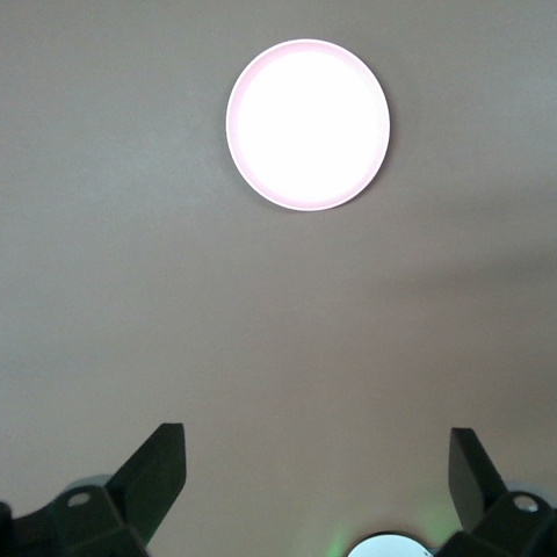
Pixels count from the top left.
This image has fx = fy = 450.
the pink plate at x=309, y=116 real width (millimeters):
199
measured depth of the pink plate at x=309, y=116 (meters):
0.557
